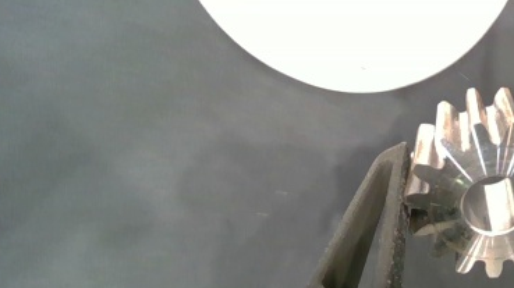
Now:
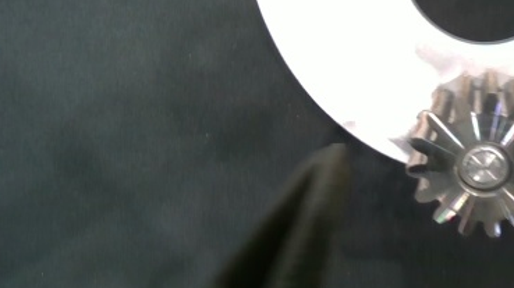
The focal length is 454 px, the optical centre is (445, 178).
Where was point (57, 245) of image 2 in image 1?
[39, 204]
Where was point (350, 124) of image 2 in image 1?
[263, 54]
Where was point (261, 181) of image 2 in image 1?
[202, 118]
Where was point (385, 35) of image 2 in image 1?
out of view
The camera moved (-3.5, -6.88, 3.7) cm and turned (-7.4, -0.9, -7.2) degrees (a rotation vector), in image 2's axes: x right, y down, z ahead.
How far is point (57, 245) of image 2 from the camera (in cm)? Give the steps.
Same point in image 1: (39, 204)
Lens distortion: small
With the camera's turn undone = (39, 204) rotated by (7.4, 0.9, 7.2) degrees = (52, 95)
Disparity in y = 95 − 245 = -150 px
Pixels from centre = 95 − 178 = -83 px
Depth = (focal length × move down − pixels from centre × move ahead) / disparity = (454 × (-6.88) − (-83) × 3.7) / (-150) = (-3123.52 − (-307.1)) / (-150) = -2816.42 / (-150) = 18.8 cm
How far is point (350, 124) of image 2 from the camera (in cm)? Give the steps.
Same point in image 1: (263, 54)
Lens distortion: small
With the camera's turn undone = (263, 54) rotated by (7.4, 0.9, 7.2) degrees = (284, -33)
Disparity in y = -33 − 124 = -157 px
Pixels from centre = -33 − 178 = -211 px
Depth = (focal length × move down − pixels from centre × move ahead) / disparity = (454 × (-6.88) − (-211) × 3.7) / (-157) = (-3123.52 − (-780.7)) / (-157) = -2342.82 / (-157) = 14.9 cm
